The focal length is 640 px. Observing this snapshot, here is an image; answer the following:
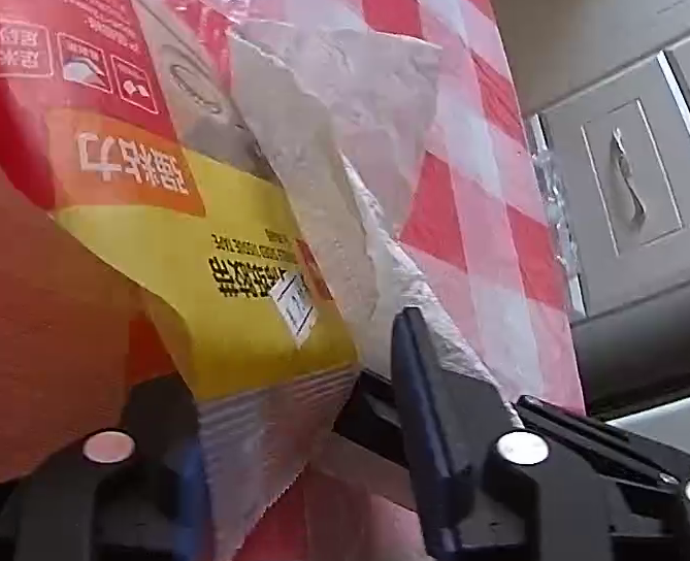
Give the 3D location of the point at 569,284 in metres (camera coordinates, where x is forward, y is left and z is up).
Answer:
(0.811, -0.298, -0.012)

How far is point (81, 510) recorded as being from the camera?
73 millimetres

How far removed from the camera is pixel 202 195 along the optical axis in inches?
4.08

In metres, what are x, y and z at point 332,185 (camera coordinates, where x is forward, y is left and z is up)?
(0.130, 0.003, 0.020)

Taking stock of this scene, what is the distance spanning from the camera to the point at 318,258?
0.418ft

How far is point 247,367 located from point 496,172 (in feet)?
0.889

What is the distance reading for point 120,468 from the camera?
0.081m

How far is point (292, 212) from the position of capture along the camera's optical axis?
0.127 m

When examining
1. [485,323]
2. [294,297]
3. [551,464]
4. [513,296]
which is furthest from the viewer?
[513,296]

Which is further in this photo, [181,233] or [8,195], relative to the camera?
[8,195]

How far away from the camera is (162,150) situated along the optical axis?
98mm

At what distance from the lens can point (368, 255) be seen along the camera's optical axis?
129 millimetres

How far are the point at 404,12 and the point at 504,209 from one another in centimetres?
11.8

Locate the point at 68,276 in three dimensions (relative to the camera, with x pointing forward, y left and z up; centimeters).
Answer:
(12.7, 5.9, -0.1)

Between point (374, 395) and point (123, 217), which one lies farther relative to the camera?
point (374, 395)

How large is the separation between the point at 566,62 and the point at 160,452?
3.177ft

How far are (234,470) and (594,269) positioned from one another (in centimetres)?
77.3

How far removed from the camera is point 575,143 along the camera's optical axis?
33.90 inches

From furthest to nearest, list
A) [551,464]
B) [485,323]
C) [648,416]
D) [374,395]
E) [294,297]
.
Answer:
[648,416] > [485,323] > [374,395] > [294,297] > [551,464]

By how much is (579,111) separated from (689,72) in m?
0.180

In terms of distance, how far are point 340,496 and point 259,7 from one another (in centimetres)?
16.7

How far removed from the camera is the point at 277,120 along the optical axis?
0.432ft
